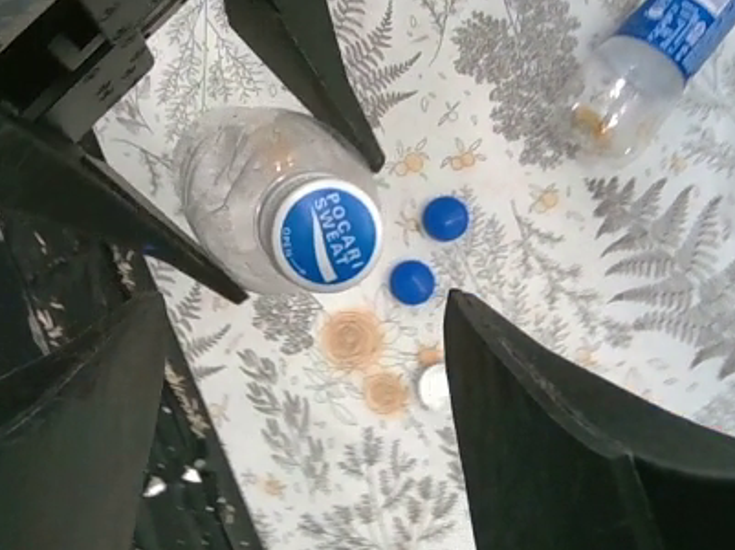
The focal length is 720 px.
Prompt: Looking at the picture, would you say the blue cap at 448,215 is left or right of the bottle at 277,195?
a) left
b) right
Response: b)

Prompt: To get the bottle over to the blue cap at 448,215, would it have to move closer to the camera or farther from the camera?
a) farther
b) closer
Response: a)

